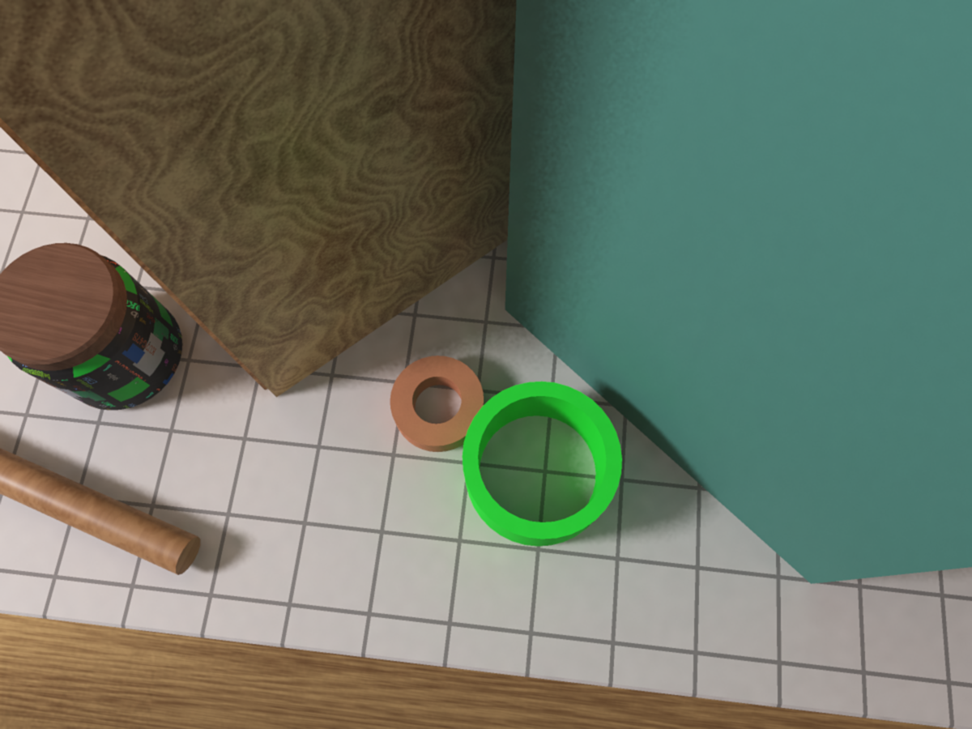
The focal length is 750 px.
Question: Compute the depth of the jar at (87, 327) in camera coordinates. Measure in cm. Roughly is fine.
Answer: 43

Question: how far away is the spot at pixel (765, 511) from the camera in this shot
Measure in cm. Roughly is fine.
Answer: 44

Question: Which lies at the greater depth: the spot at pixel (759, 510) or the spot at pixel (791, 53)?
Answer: spot at pixel (759, 510)

